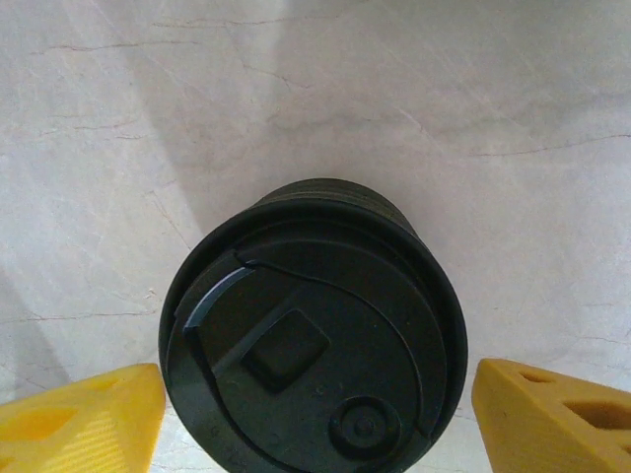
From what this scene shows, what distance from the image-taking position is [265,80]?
15.5 cm

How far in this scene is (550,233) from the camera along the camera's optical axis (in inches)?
6.35

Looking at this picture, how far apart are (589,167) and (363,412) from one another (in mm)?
133

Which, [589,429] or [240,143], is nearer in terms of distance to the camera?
[589,429]

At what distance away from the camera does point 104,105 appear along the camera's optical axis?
0.535 ft

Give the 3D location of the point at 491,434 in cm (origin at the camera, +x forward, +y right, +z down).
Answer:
(8.5, 4.0, 4.4)

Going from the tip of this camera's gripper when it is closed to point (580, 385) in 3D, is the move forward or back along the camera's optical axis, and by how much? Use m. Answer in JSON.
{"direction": "back", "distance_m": 0.018}

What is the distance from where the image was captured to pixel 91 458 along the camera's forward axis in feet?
0.214

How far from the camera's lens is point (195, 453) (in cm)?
20.9

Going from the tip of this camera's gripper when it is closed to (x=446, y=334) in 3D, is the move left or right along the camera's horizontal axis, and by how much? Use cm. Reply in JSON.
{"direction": "right", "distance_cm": 3.5}

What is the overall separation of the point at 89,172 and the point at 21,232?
4.8cm

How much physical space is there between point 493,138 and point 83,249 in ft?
0.617

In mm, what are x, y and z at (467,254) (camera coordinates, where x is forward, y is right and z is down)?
(167, 68, 7)

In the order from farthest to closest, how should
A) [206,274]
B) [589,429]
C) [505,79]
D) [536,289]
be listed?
[536,289], [505,79], [206,274], [589,429]

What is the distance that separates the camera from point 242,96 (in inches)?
6.20

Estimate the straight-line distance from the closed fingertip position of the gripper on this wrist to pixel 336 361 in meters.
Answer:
0.008

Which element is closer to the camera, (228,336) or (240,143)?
(228,336)

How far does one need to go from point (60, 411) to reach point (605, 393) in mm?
101

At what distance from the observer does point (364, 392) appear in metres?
0.098

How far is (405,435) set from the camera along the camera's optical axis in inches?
3.91

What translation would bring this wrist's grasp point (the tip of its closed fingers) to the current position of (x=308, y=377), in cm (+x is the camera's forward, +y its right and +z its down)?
(0.5, -0.2, 0.1)

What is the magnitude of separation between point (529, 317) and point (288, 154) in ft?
0.423

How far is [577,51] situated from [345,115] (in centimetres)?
8.9

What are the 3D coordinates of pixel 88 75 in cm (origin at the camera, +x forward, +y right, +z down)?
(16.0, -9.3, -6.8)

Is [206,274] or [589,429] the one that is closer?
[589,429]

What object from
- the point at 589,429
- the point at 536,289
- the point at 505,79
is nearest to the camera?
the point at 589,429

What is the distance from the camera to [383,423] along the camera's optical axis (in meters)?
0.099
